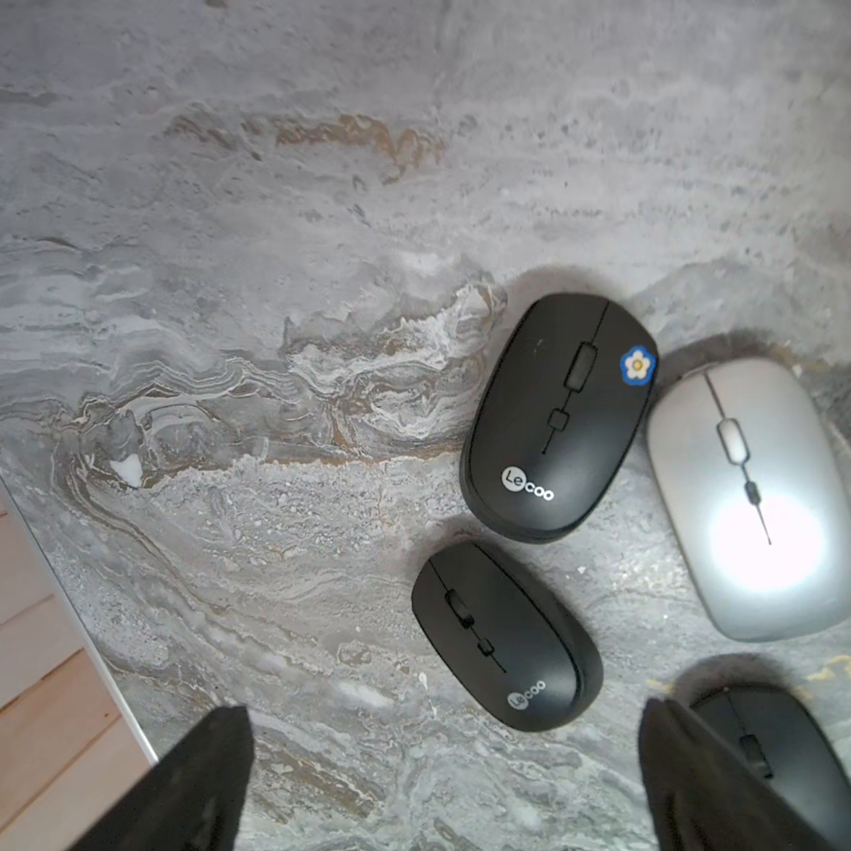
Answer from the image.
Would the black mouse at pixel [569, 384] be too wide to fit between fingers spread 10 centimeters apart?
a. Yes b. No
b.
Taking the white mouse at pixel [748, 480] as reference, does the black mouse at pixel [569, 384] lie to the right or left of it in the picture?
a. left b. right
a.
